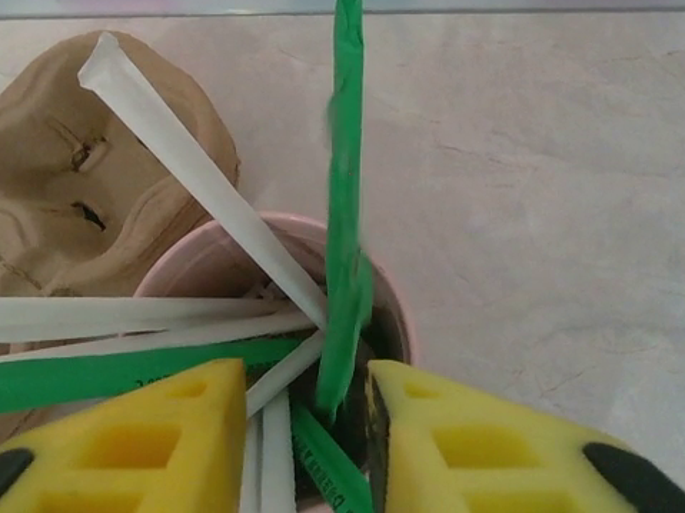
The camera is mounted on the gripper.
Question: Would turning the camera right reduce the error in centring the unlidded paper cup seen at (206, 265)? Answer in JSON.
Answer: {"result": "no"}

Question: Would shoving the white straw seen at (107, 75) rightward bring it closer to the middle of the picture? Answer in JSON.
Answer: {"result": "yes"}

Question: Stretching a string straight from the camera to each, which of the unlidded paper cup seen at (206, 265) or the white straw seen at (107, 75) needs less string? Answer in JSON.
Answer: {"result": "the white straw"}

